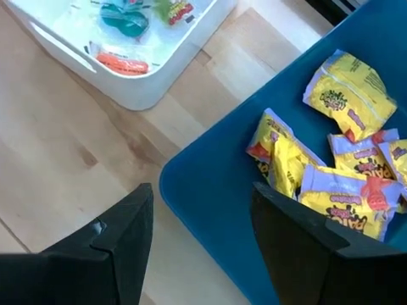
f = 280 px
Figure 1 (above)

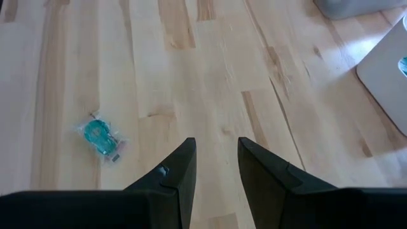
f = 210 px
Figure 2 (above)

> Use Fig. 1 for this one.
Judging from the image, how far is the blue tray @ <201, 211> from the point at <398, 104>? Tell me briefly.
~22.7 centimeters
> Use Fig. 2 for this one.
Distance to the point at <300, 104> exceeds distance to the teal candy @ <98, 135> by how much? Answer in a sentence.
It's 3.7 centimeters farther away.
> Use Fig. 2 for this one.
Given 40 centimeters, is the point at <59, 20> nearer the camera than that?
Yep.
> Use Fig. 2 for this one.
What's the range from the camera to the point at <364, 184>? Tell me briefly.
About 22.8 centimeters.
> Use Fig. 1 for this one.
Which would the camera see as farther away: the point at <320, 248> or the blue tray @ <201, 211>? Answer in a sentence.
That's the blue tray @ <201, 211>.
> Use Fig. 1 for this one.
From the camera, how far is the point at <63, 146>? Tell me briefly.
Roughly 22.7 centimeters.
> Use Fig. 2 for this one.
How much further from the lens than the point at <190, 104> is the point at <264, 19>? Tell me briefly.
6.2 centimeters more distance.
